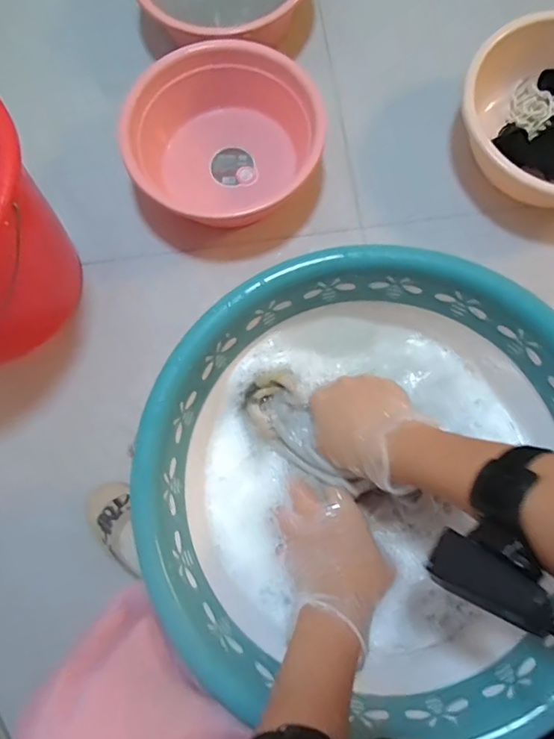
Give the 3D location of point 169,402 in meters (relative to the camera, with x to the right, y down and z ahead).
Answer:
(-0.086, 0.027, 0.414)

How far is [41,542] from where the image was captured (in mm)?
860

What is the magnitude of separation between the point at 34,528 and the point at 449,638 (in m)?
0.696

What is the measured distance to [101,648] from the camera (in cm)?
33.4

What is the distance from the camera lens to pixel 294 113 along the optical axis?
0.848 meters

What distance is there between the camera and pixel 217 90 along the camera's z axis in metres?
0.846

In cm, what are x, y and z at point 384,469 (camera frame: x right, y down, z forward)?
(8.1, 7.5, 38.7)

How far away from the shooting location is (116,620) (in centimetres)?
37.3

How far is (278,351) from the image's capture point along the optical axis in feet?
1.565

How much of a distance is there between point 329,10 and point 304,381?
177.7 centimetres

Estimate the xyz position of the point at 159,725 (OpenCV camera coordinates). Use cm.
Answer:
(-6.9, 21.1, 30.6)

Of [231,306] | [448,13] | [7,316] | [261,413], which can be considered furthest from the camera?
[448,13]

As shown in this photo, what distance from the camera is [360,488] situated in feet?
1.505

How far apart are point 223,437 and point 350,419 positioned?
123 millimetres

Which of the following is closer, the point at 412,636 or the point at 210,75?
the point at 412,636

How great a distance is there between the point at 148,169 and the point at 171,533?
597mm

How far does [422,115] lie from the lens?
1683mm

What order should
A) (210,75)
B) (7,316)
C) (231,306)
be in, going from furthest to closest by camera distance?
(210,75) > (7,316) > (231,306)

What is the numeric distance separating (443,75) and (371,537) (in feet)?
5.388

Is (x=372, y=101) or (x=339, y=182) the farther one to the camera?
(x=372, y=101)

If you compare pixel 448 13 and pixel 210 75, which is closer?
pixel 210 75

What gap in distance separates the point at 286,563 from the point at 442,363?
230mm

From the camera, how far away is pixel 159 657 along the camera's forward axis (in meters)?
0.347
